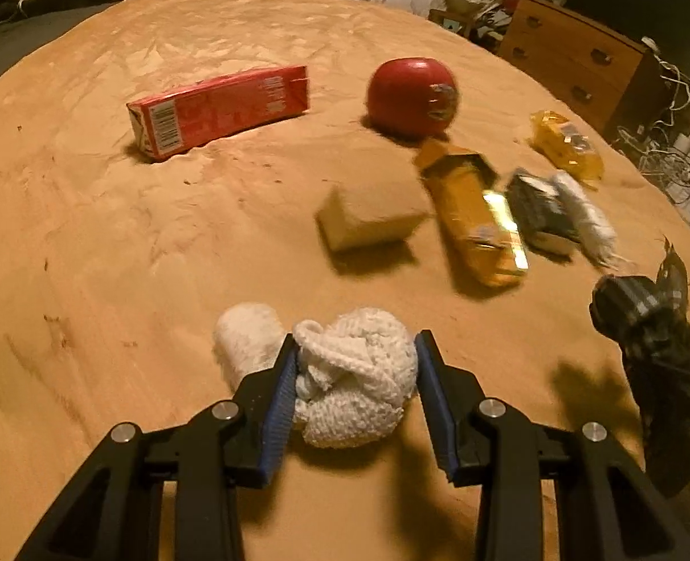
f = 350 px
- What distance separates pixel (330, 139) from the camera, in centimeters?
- Roughly 24.3cm.
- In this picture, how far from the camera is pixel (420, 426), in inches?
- Roughly 5.2in.
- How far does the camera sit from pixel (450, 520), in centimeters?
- Roughly 10.8cm.
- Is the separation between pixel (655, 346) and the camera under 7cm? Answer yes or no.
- No.
